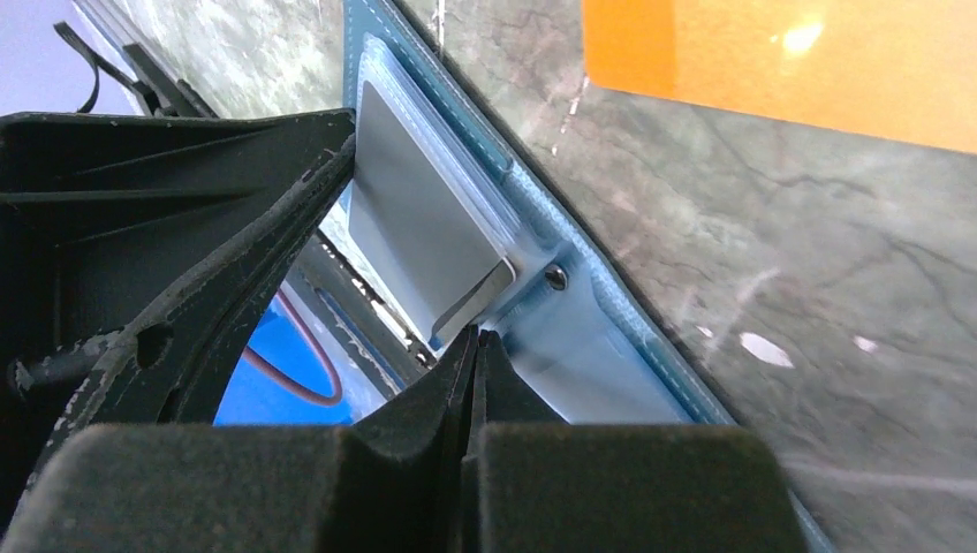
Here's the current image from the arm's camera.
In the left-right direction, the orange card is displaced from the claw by 4.4 centimeters to the right.
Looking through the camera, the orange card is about 5.2 centimeters away.
